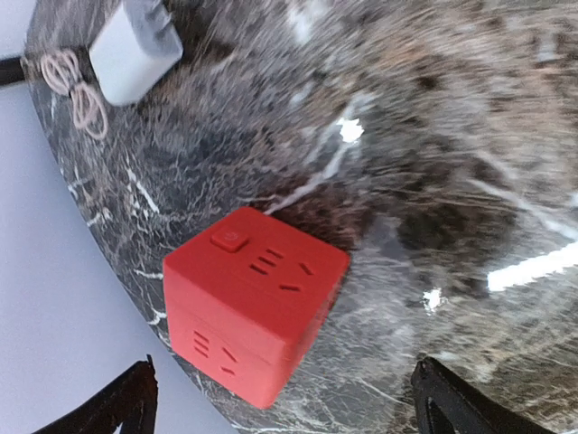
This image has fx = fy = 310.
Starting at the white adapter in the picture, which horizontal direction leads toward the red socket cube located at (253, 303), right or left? right
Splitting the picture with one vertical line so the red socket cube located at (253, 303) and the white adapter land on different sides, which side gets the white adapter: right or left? left
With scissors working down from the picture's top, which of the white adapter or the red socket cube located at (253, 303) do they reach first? the white adapter
